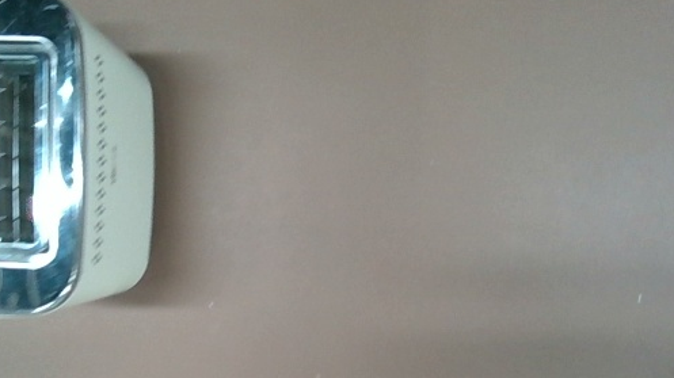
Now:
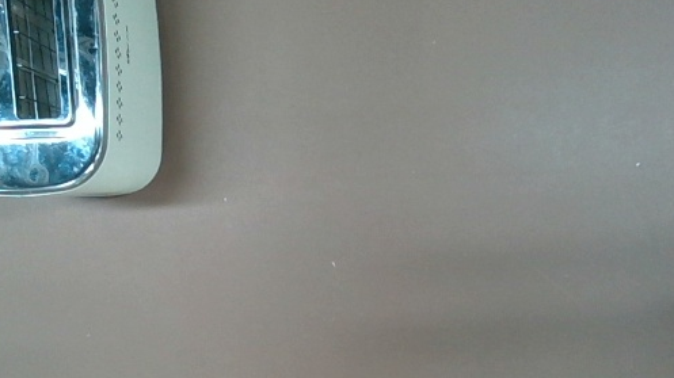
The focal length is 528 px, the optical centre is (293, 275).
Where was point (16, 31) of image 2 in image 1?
[1, 154]
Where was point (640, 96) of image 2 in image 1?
[645, 223]
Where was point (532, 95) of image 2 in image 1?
[532, 216]
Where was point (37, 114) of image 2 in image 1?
[18, 233]
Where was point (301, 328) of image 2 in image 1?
out of view
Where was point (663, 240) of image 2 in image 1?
[669, 372]
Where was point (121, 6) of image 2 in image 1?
[110, 127]
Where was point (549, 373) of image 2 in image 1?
out of view
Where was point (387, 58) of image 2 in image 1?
[383, 172]
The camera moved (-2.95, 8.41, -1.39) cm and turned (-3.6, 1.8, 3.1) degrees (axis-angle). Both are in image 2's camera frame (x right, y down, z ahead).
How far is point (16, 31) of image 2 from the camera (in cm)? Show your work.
Match in image 1: (1, 154)
Lens distortion: small
Corrected for the turn = (1, 154) rotated by (3.6, -1.8, -3.1) degrees = (-33, 133)
Disparity in y = 133 - 31 = 102 px
Pixels from centre = 133 - 275 = -142 px
Depth = (focal length × move down - pixels from centre × move ahead) / disparity = (528 × 8.41 - (-142) × (-1.39)) / 102 = (4440.48 - 197.38) / 102 = 4243.1 / 102 = 41.6 cm
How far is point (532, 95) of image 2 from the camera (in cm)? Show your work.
Match in image 1: (532, 216)
Lens distortion: small
Corrected for the turn = (532, 216) rotated by (3.6, -1.8, -3.1) degrees = (510, 171)
Disparity in y = 171 - 95 = 76 px
Pixels from centre = 171 - 275 = -104 px
Depth = (focal length × move down - pixels from centre × move ahead) / disparity = (528 × 8.41 - (-104) × (-1.39)) / 76 = (4440.48 - 144.56) / 76 = 4295.92 / 76 = 56.5 cm
